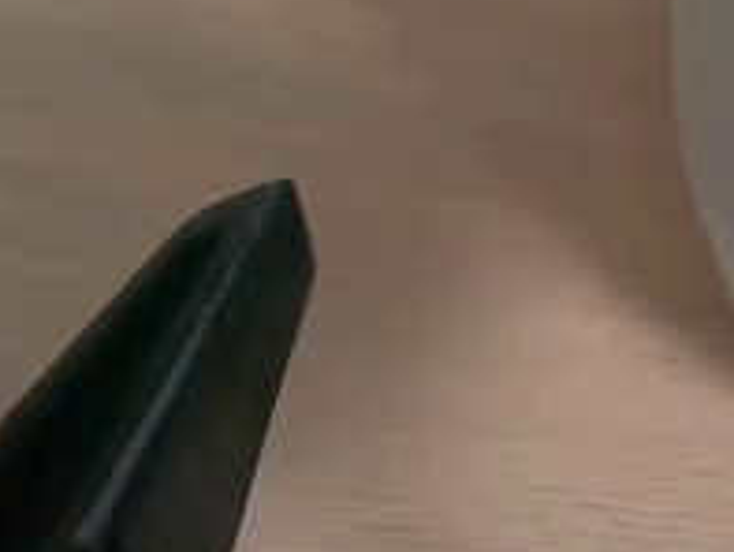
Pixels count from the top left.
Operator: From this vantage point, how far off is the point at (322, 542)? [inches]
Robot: 6.0
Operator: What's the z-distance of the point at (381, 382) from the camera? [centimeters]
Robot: 15.8
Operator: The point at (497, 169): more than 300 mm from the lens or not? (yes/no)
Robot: No
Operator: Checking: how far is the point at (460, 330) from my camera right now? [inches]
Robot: 6.4
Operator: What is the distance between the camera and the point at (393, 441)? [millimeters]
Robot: 156
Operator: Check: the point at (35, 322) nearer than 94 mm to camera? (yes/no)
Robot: No
